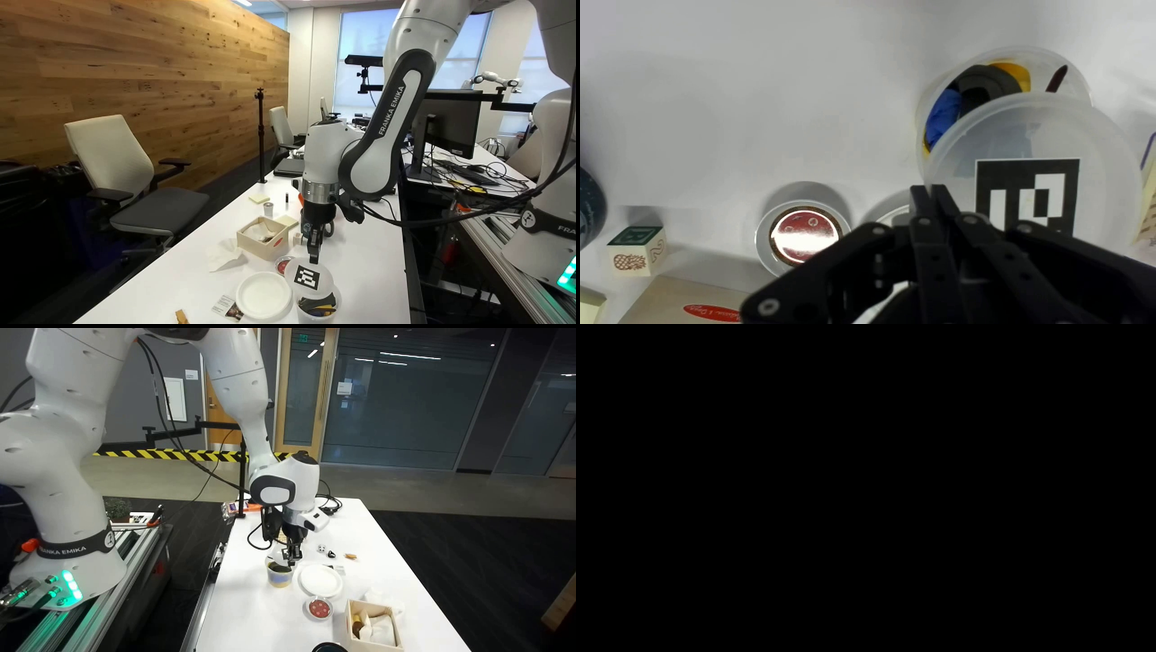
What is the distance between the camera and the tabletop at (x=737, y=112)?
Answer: 10.5 inches
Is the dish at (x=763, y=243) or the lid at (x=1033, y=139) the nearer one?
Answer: the lid
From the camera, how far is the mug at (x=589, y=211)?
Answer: 10.4 inches
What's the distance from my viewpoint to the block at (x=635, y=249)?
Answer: 10.4 inches
